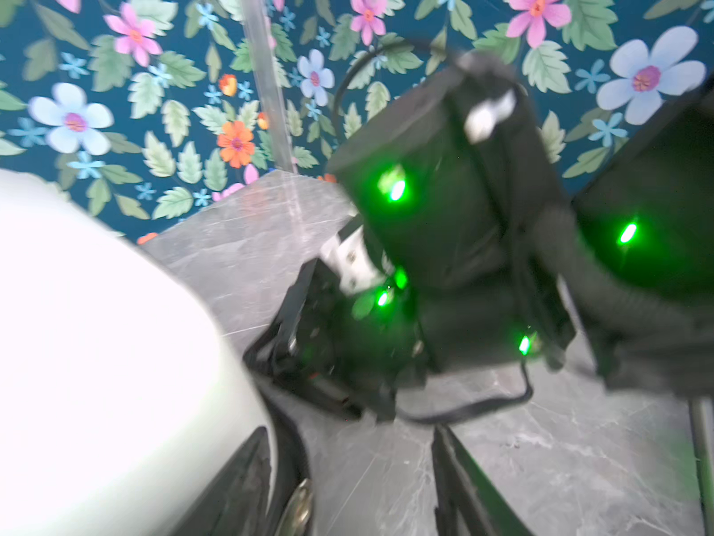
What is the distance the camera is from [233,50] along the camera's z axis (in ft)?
1.879

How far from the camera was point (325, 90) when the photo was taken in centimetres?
58.1

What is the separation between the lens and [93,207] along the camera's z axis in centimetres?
49.7

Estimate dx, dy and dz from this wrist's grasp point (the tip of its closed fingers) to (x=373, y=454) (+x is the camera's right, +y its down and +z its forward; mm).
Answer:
(14, 91, 151)

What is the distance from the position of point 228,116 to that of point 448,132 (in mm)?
631

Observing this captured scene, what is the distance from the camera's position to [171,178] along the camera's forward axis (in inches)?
22.40

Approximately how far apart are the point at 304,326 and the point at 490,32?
45.1cm

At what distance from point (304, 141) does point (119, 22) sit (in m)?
0.332

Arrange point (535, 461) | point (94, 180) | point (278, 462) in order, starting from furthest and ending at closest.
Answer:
point (94, 180) > point (535, 461) > point (278, 462)

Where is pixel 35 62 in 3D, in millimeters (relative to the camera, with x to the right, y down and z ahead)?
(-416, -249, 390)

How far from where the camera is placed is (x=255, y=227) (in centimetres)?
54.5

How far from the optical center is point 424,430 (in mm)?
255

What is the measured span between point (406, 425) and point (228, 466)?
21.5cm

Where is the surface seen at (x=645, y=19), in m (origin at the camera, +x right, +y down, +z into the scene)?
(0.309, -0.248, 0.324)

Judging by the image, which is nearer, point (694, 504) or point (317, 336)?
point (317, 336)

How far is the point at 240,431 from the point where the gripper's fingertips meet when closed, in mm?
61

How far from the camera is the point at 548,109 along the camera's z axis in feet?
1.329

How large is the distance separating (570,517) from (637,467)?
0.230 feet

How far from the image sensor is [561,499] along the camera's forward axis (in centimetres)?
21.4

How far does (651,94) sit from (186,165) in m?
0.710

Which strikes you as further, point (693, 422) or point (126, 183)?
point (126, 183)

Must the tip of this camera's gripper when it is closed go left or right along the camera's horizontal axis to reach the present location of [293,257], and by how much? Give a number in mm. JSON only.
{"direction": "left", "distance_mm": 98}

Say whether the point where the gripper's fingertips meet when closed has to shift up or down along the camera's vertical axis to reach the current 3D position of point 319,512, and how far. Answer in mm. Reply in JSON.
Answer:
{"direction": "down", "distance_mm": 116}

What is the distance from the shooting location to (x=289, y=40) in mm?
573

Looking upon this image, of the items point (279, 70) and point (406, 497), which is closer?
point (406, 497)

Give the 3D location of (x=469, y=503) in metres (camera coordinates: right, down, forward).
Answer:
(0.024, 0.047, 0.063)

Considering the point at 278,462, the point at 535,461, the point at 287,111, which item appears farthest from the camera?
the point at 287,111
